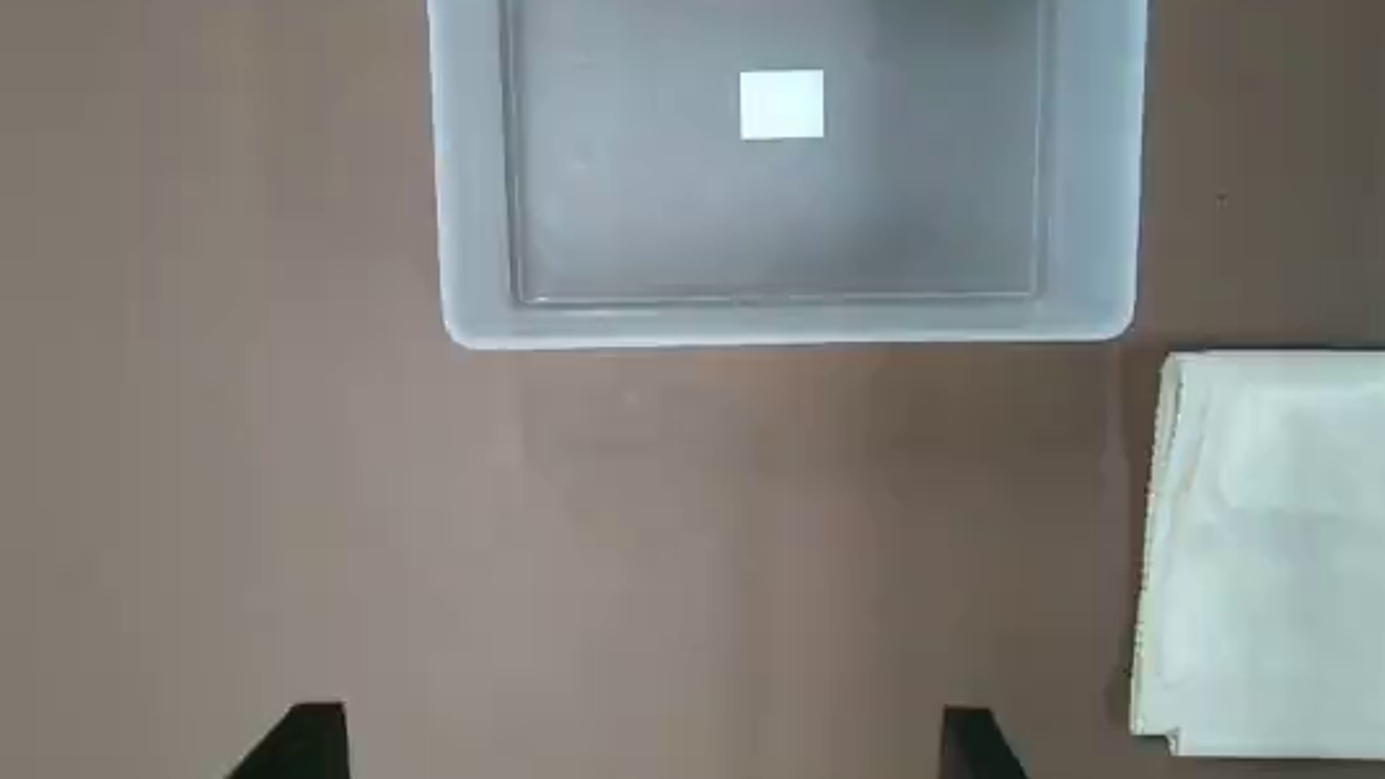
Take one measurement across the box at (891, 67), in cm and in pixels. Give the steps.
Physical size ≈ 32.5 cm
Opposite edges: (431, 75), (1146, 63)
Size in the image = √((1146 − 431)² + (75 − 63)²) = 715 px
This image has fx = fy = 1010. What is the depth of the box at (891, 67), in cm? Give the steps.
Distance from the camera = focal length × physical size / size in the image = 1010 × 32.5 / 715 = 45.9 cm
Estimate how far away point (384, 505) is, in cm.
58.7
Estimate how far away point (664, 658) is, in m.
0.597
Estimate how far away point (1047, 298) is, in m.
0.555
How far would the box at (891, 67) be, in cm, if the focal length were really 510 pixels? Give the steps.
Distance from the camera = focal length × physical size / size in the image = 510 × 32.5 / 715 = 23.2 cm
